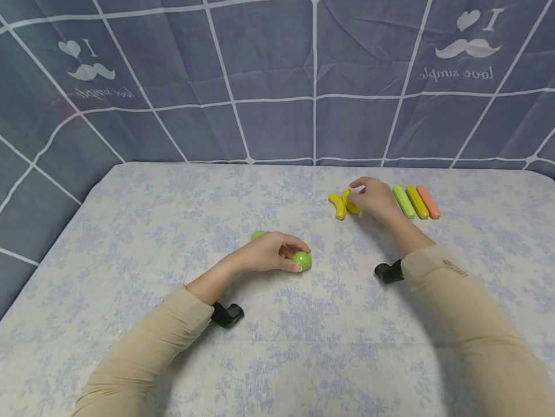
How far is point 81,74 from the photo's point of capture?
19.29 inches

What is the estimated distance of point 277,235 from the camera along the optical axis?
0.434 m

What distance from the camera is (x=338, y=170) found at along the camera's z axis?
0.623 meters

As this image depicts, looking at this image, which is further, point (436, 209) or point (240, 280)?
point (436, 209)

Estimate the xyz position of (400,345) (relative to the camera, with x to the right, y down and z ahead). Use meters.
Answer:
(0.175, 0.218, 0.390)

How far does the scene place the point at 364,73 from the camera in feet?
1.520

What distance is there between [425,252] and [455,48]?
1.169 ft

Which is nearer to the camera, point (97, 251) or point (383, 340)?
point (383, 340)

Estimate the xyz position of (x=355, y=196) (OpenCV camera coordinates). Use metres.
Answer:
(0.136, -0.022, 0.472)

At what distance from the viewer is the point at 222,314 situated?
384 millimetres

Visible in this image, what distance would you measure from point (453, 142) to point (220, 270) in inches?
21.54

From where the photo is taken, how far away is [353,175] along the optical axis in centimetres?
61.2

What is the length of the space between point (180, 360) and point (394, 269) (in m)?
0.347

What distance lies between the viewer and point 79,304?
17.64 inches

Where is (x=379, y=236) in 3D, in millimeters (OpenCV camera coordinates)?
(191, 58, 509)

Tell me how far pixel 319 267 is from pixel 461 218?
0.304m

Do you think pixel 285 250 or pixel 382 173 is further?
pixel 382 173

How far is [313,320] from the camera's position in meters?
0.417

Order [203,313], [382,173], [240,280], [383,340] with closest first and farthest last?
[203,313]
[383,340]
[240,280]
[382,173]

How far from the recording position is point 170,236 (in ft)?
1.743

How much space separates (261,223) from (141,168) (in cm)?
34.2

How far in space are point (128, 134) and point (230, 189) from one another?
0.261m

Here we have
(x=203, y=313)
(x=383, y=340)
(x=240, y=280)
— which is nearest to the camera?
(x=203, y=313)
